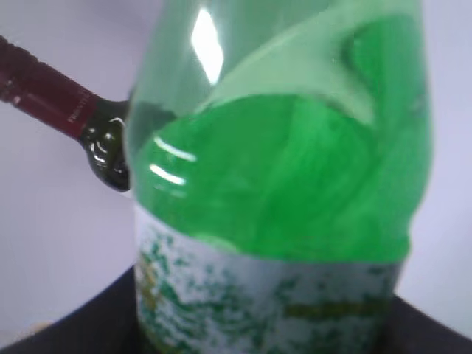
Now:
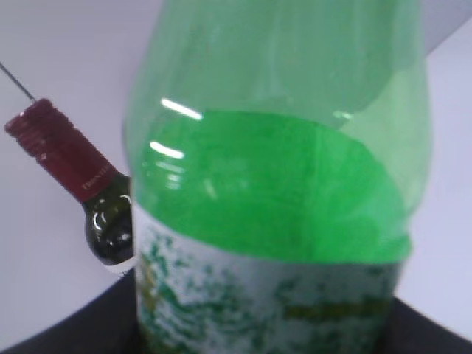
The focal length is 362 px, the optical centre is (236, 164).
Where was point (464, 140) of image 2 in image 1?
out of view
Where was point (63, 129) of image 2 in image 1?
[27, 64]
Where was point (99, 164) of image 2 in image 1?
[79, 94]
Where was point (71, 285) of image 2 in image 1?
[114, 225]
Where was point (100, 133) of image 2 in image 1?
[87, 74]
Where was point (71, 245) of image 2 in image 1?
[101, 190]
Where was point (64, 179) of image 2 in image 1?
[47, 117]
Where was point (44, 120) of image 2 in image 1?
[3, 60]
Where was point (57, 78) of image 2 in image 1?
[24, 26]
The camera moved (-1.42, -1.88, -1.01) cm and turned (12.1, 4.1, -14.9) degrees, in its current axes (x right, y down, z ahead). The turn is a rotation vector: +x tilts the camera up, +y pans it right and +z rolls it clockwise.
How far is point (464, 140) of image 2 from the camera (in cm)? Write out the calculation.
Match in image 1: out of view, so can't triangulate
Depth ≈ 33.6 cm
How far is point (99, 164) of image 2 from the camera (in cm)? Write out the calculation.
Match in image 1: (79, 94)
Lens distortion: small
Without the rotation = (79, 94) rotated by (-12.1, -4.1, 14.9) degrees = (66, 128)
Disparity in y = 128 − 164 = -36 px
Pixels from centre = 128 − 164 = -36 px
Depth = (focal length × move down − pixels from centre × move ahead) / disparity = (362 × (-1.88) − (-36) × (-1.01)) / (-36) = (-680.56 − 36.36) / (-36) = -716.92 / (-36) = 19.9 cm
